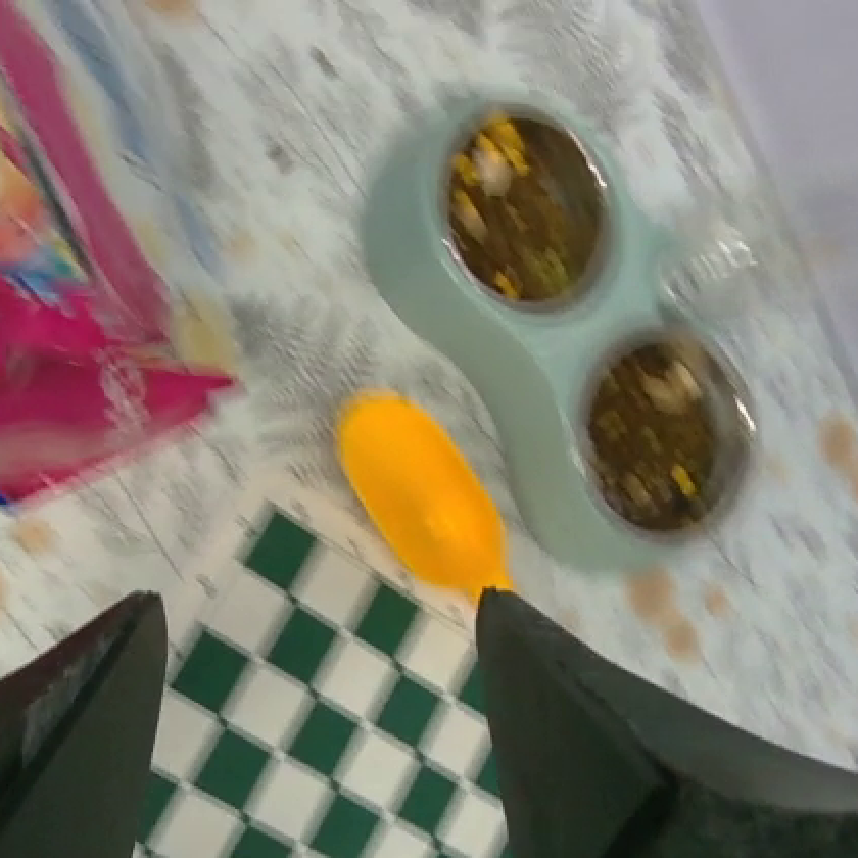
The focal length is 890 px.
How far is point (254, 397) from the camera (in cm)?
48.3
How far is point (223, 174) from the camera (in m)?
0.483
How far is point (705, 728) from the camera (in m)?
0.088
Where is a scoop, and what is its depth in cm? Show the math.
Position in the image: (421, 491)
Endpoints: (376, 529), (468, 468)
Size in the image = sqrt((468 - 376)^2 + (529 - 468)^2) = 110 px
True size: about 5.9 cm
Distance from the camera = focal length * true size / size in the image = 890 * 5.9 / 110 = 47.7 cm
